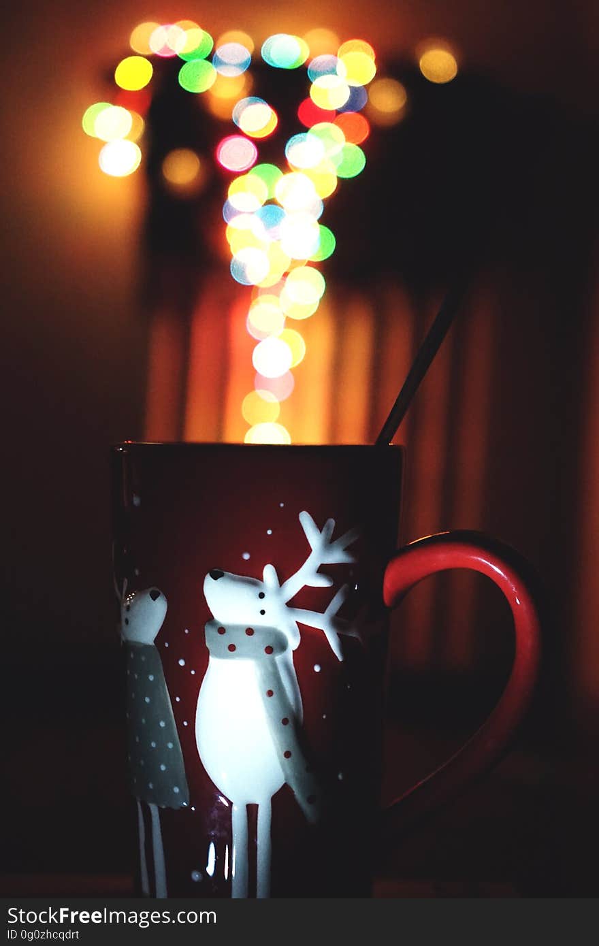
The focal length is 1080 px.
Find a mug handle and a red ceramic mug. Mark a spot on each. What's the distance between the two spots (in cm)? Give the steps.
Mug handle: pixel (519, 674), depth ~ 32.5 cm
Red ceramic mug: pixel (276, 659), depth ~ 31.5 cm
Difference across the image ~ 7.3 cm
Depth difference = 32.5 - 31.5 = 1.0 cm
Total distance = sqrt(difference across the image**2 + depth difference**2) = sqrt(7.3**2 + 1.0**2) = 7.4 cm
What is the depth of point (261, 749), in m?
0.315
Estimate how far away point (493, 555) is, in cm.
32.0
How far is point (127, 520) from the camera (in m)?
0.329
